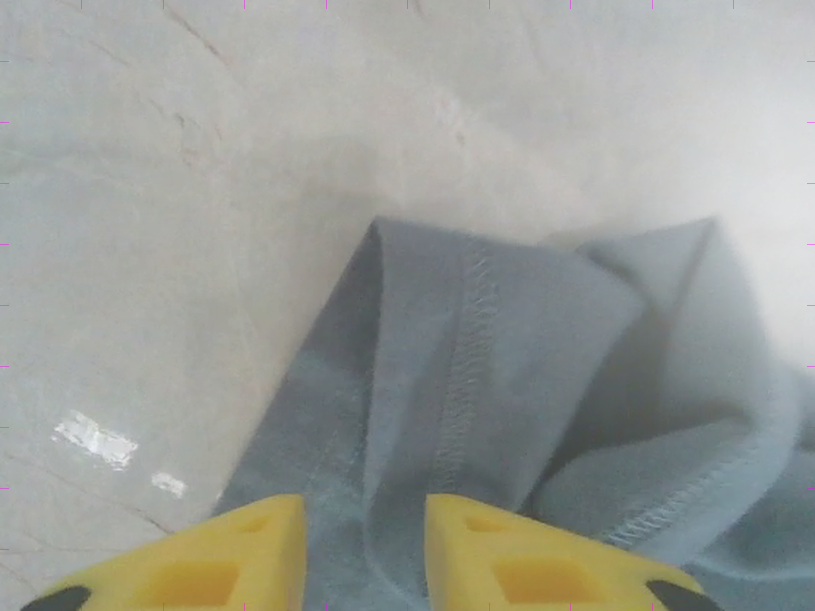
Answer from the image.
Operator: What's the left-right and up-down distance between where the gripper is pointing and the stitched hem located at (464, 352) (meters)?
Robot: 0.019 m to the right / 0.017 m up
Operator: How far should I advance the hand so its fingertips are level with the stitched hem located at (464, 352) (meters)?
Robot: about 0.026 m
